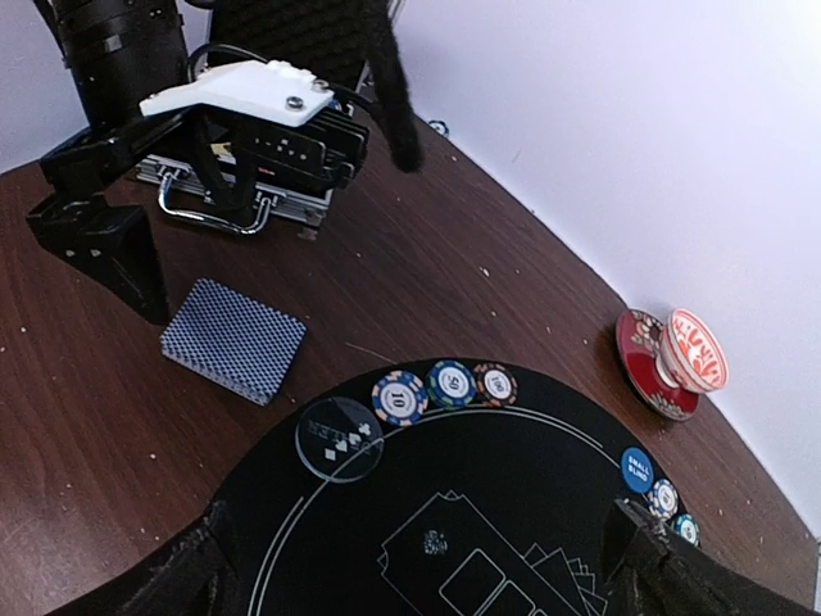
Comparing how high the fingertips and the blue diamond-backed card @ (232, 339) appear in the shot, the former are lower.
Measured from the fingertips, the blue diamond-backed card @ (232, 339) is 23.2 cm away.
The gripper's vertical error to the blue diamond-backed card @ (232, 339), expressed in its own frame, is 4.9 cm down.
